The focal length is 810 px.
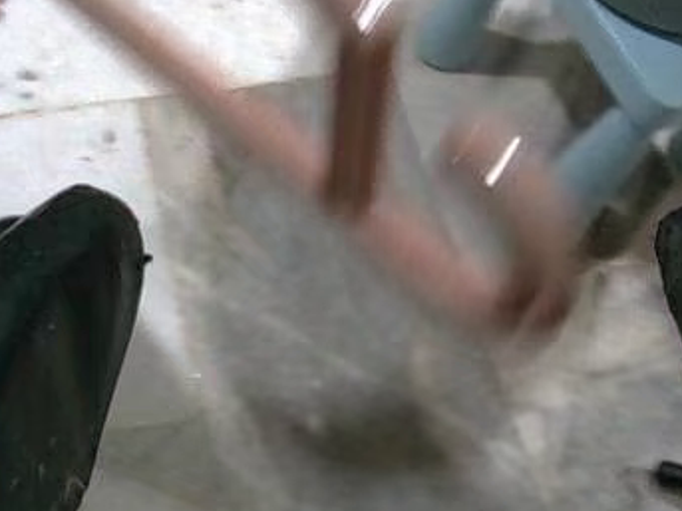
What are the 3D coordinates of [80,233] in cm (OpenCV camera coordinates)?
(-2.6, -0.2, 8.0)

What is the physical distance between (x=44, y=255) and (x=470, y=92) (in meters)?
0.918

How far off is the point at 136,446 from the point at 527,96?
0.596 m

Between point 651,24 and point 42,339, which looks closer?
point 42,339

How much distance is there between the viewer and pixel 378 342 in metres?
0.841

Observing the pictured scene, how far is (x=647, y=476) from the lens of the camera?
856 mm

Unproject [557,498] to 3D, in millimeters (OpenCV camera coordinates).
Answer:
(219, 243, 832)

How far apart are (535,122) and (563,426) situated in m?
0.354

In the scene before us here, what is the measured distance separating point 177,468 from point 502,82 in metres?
0.573

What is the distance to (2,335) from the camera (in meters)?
0.066

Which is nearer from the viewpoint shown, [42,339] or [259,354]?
[42,339]

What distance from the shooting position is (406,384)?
83.5 cm

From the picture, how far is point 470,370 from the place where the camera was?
2.801ft

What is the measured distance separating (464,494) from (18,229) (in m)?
0.786

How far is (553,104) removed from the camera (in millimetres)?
971

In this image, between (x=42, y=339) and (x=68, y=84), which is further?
(x=68, y=84)

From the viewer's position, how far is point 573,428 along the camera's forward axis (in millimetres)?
857

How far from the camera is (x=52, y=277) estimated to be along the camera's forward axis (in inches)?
2.87

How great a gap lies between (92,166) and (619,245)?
59.9 cm

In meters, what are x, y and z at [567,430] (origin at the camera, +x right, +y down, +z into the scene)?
(0.237, 0.181, 0.855)

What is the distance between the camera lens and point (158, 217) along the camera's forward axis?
2.731ft
